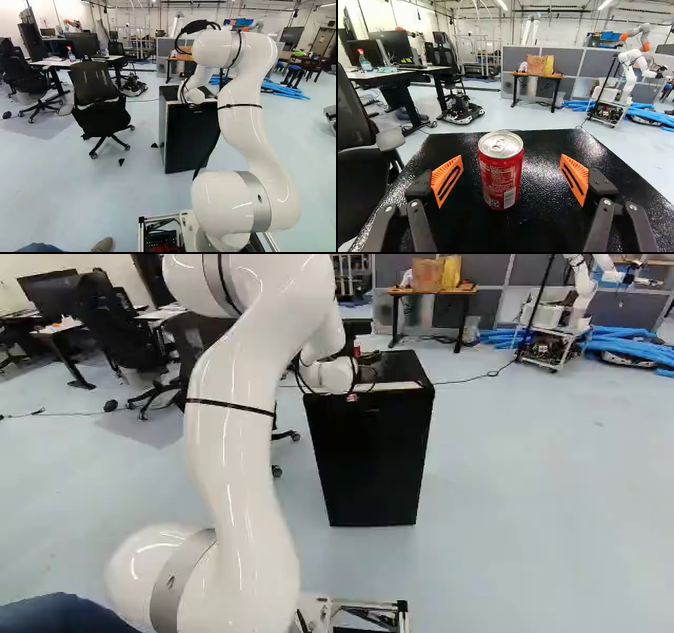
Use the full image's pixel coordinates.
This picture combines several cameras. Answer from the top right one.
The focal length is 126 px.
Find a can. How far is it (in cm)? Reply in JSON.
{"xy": [501, 175], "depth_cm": 14.4}
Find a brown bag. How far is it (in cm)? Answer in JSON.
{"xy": [535, 65], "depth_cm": 225.1}
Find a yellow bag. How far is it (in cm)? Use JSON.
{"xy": [549, 65], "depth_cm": 227.3}
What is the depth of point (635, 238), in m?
0.08
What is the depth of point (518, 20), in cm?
577.5
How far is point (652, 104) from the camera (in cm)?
270.3
